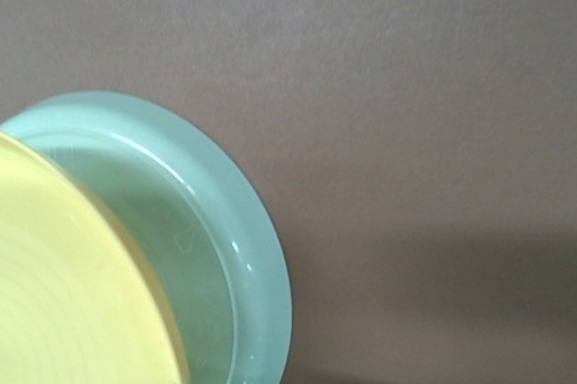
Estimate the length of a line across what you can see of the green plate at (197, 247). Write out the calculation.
Physical span ≈ 14.7 cm
Opposite edges: (80, 92), (282, 374)
Span in pixels = √((282 - 80)² + (374 - 92)²) = 347 px
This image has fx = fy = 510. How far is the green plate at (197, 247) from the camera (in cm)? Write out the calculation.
Distance from the camera = focal length × physical span / span in pixels = 510 × 14.7 / 347 = 21.6 cm
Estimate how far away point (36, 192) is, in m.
0.16
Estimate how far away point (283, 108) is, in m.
0.19
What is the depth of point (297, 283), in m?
0.20
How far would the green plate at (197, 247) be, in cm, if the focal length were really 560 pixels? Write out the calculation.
Distance from the camera = focal length × physical span / span in pixels = 560 × 14.7 / 347 = 23.7 cm
